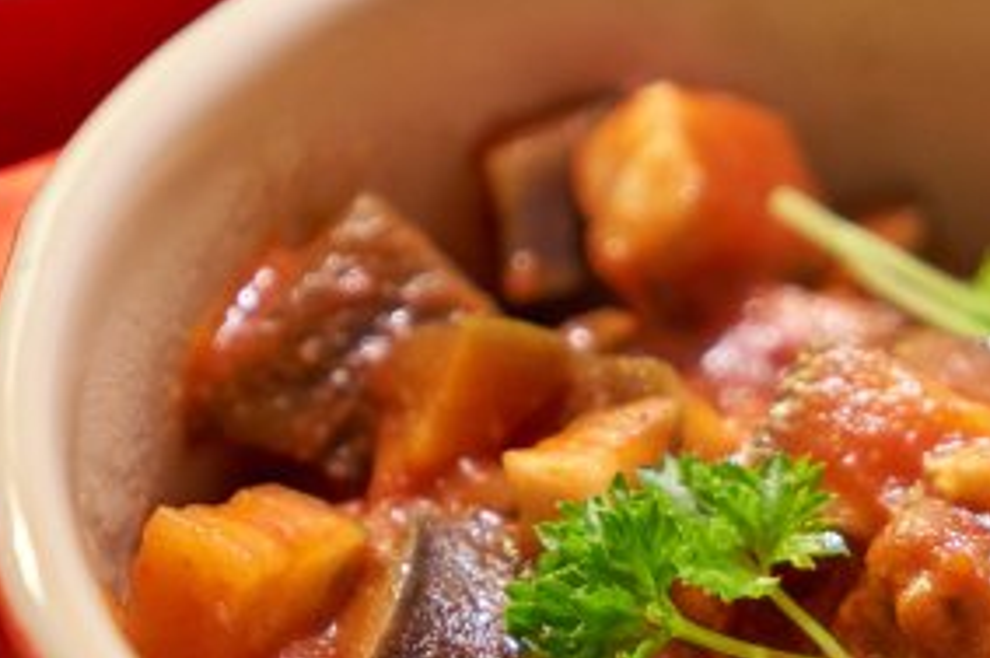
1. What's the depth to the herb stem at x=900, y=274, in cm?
Roughly 37.9 centimetres
